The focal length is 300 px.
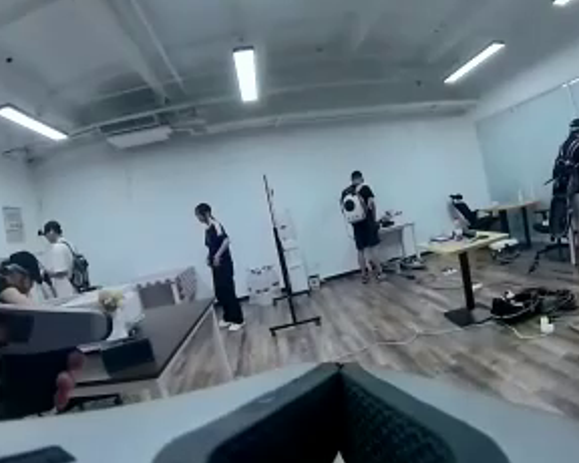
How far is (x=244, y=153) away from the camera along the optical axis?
508.0 centimetres

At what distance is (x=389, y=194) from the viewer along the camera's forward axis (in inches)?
203.13

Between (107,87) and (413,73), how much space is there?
4.91 metres

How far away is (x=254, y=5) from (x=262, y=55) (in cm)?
111.3

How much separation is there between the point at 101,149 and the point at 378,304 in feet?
16.78

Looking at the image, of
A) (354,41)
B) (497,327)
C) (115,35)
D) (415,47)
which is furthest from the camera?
(415,47)

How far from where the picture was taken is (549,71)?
10.025 feet

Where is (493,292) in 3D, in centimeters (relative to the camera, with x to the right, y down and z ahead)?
(211.6, 68.1, 273.8)

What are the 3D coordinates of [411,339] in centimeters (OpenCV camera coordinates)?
(100.7, 93.4, 239.2)

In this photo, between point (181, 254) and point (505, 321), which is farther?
point (181, 254)

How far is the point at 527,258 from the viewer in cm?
339.2

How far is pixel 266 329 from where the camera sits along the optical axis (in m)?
3.60

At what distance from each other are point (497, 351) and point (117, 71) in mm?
5040

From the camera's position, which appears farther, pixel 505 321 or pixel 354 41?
pixel 354 41

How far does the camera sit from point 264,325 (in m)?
3.79

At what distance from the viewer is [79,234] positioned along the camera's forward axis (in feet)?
16.23

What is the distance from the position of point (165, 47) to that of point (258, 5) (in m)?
1.26

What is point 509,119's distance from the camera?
4.11 metres

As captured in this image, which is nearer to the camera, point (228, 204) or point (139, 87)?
point (139, 87)

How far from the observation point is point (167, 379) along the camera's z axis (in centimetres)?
273.9

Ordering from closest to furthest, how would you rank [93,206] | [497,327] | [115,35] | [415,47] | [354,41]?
[497,327], [115,35], [354,41], [415,47], [93,206]

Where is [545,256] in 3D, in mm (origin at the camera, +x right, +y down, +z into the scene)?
(3415, 390, 3229)

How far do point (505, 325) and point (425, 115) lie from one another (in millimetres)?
4430
